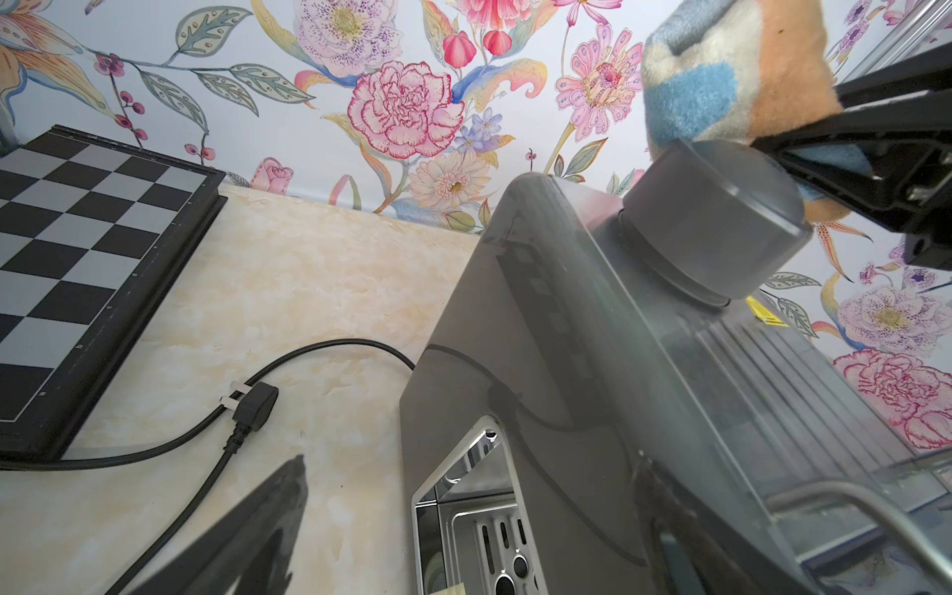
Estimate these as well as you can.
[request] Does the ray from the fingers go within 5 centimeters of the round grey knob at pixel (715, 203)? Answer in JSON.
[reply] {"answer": false}
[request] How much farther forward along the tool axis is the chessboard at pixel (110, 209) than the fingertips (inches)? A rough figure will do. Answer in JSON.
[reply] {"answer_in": 10}
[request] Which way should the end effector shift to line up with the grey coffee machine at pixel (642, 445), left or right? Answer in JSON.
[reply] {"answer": "right"}
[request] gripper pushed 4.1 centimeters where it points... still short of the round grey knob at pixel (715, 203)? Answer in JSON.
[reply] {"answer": true}
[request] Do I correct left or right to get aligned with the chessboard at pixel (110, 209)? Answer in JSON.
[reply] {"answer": "left"}
